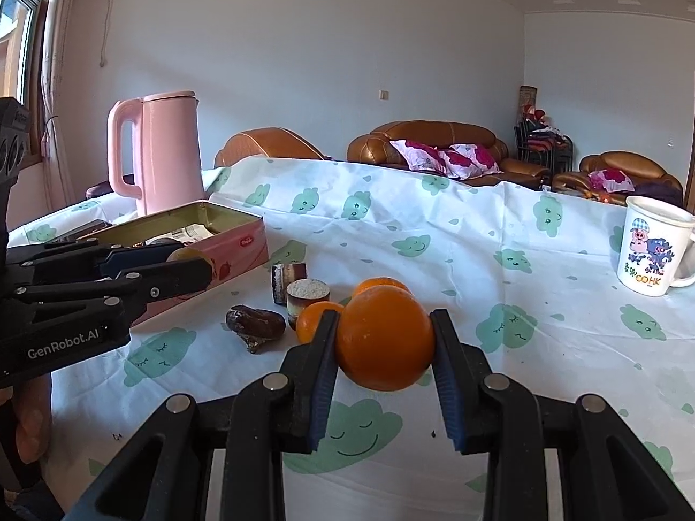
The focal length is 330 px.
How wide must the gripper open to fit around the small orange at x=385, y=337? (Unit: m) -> 0.031 m
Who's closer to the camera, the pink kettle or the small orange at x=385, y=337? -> the small orange
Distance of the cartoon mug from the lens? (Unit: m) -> 0.259 m
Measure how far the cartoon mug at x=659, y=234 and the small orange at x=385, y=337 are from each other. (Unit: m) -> 0.338 m
